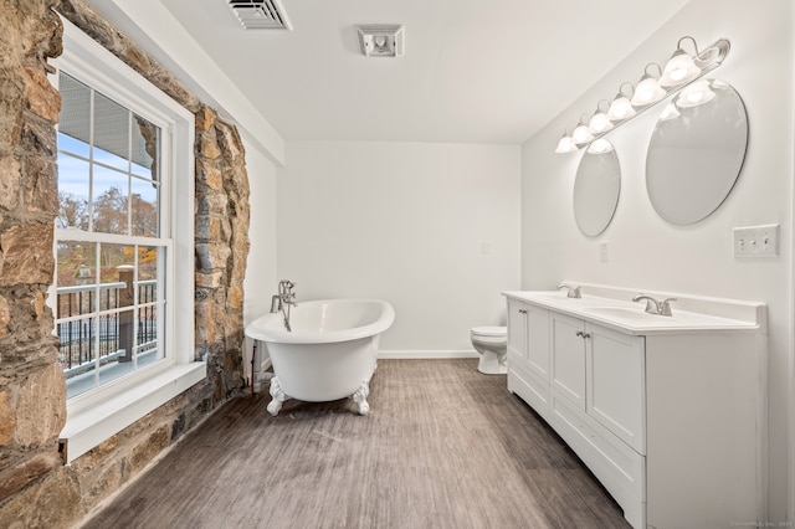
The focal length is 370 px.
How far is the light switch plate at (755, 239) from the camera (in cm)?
142.2
